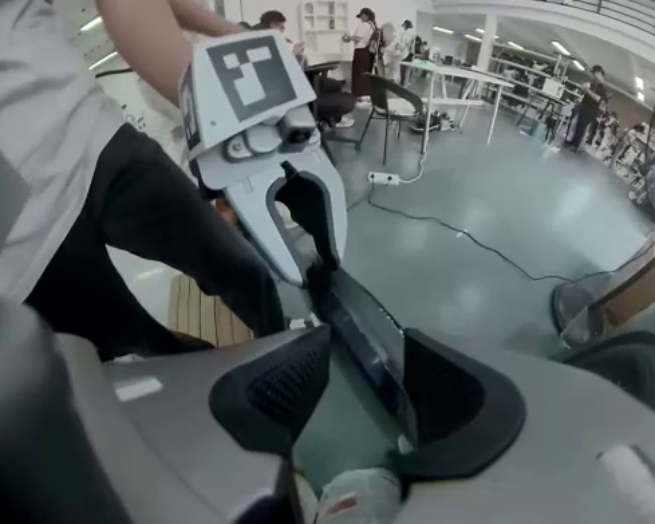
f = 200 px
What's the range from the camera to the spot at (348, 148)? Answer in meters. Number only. 1.65
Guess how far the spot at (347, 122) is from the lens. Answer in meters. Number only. 1.81
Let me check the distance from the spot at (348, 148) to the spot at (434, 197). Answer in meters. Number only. 0.93
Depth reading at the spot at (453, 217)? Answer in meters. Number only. 1.09
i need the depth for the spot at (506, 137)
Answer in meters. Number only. 1.71
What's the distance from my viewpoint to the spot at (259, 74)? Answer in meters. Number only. 0.09
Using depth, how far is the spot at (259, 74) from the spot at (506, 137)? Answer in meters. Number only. 3.27
